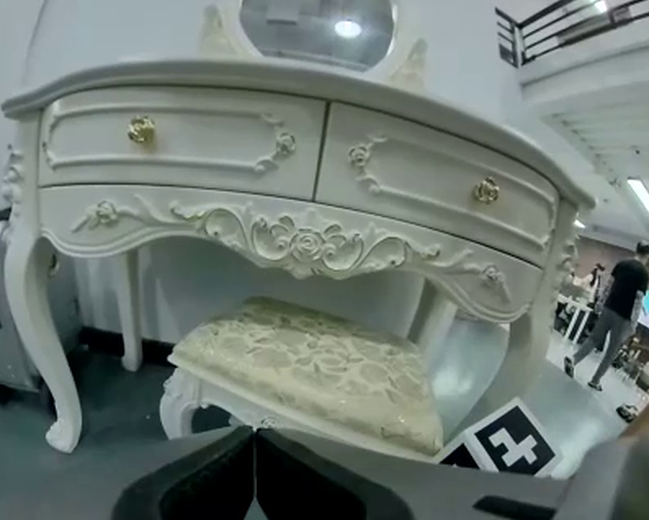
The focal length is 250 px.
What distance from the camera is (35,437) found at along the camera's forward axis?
238mm

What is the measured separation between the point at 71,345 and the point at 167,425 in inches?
22.73

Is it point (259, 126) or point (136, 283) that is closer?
point (259, 126)

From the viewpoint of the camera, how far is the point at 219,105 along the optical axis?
0.247 m

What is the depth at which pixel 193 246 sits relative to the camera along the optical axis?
662 mm

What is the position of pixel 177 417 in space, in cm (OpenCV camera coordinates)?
(-21.9, 24.5, 28.5)

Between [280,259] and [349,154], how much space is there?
0.480 ft

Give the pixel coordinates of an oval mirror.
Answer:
(316, 8)

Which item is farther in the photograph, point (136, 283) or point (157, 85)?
point (136, 283)

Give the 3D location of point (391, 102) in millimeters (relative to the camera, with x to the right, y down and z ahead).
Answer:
(83, -179, 276)

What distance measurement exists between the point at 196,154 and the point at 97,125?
0.433 feet

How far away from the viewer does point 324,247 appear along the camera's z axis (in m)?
0.300

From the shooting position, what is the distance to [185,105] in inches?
9.24

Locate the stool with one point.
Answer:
[313, 375]

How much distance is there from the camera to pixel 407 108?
281 millimetres

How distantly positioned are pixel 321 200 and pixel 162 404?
0.373 meters

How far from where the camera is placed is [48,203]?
204 millimetres

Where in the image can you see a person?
(623, 301)

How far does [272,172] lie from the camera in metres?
0.280

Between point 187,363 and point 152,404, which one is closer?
point 187,363
